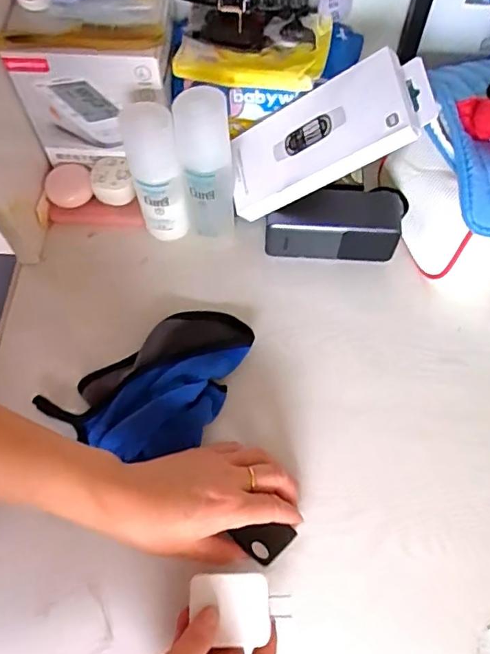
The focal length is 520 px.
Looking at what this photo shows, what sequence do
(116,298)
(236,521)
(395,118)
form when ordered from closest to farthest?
(236,521) → (395,118) → (116,298)

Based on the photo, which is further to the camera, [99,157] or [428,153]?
[99,157]

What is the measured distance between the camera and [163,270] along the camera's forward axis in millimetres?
539

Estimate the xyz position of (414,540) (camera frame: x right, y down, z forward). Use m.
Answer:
(0.141, 0.177, 0.425)

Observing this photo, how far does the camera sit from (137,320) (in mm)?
515

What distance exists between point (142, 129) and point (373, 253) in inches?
9.74

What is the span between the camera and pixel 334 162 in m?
0.447

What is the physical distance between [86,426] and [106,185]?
0.785 feet

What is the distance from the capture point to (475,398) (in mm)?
485

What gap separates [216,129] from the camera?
16.30 inches

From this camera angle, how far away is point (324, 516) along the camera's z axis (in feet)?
1.418

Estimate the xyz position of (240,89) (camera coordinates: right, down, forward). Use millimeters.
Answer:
(-3, -211, 476)

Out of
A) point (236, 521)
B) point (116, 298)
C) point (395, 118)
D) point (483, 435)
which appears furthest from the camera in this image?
point (116, 298)

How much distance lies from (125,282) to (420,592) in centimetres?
38.6

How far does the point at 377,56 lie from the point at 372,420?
308 millimetres

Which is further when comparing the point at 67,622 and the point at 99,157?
the point at 99,157

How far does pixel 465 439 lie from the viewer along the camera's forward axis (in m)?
0.469

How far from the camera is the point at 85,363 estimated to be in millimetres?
496

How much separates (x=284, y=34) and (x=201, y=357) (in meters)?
0.299

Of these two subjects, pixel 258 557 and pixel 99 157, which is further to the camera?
pixel 99 157

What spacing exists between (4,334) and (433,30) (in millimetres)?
501

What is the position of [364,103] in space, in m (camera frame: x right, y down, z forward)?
(0.099, -0.183, 0.435)

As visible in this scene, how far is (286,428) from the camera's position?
1.532 feet
